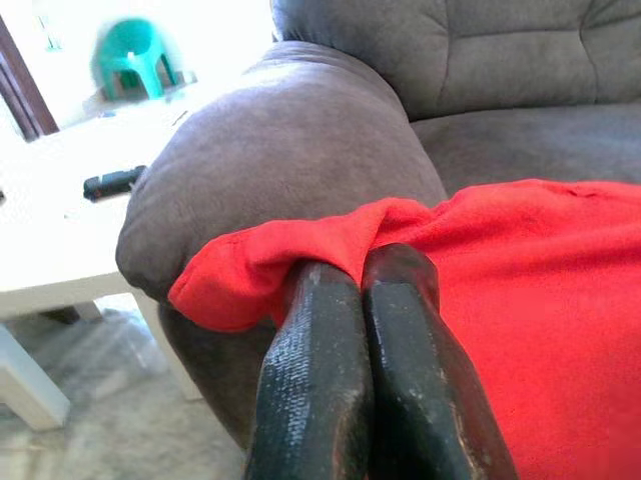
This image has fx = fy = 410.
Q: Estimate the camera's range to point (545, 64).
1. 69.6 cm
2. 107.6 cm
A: 1
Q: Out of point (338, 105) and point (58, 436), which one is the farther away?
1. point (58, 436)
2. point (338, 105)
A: 1
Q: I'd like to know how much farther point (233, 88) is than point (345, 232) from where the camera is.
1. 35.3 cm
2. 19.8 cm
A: 1
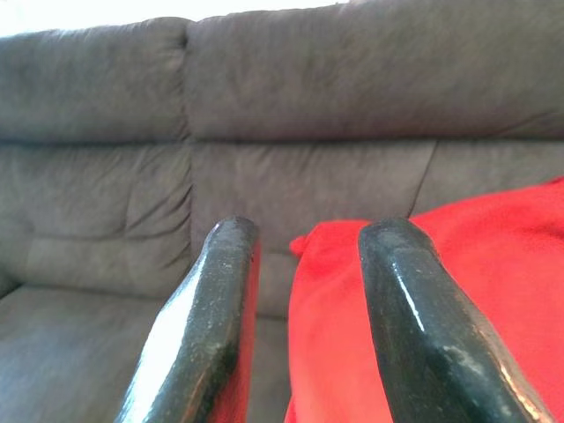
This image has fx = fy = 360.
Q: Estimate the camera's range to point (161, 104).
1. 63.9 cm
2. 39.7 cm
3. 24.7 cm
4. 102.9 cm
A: 1
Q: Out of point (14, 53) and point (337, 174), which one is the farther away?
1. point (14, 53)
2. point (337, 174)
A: 1
